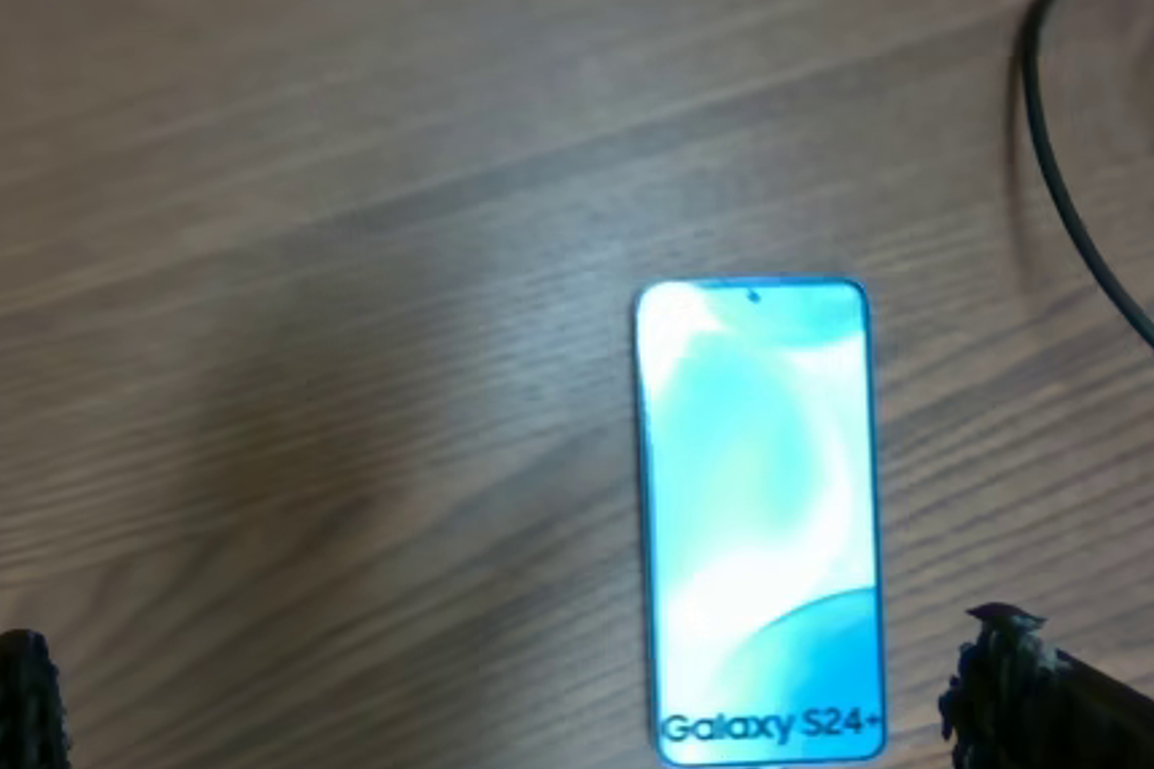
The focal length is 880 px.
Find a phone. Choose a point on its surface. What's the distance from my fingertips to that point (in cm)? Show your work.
Where the fingertips would meet: at (472, 679), depth ≈ 9.5 cm
Phone: at (751, 342), depth ≈ 28.3 cm
Ahead = object depth - fingertip depth = 28.3 - 9.5 = 18.8 cm
Right of the fingertips ≈ 8.8 cm
Down from the fingertips ≈ -4.3 cm
Straight-line distance = sqrt(ahead^2 + right^2 + down^2) = sqrt(18.8^2 + 8.8^2 + (-4.3)^2) = 21.2 cm
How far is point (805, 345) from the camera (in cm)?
28.2
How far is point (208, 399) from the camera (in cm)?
29.1
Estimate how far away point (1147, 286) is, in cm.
29.3
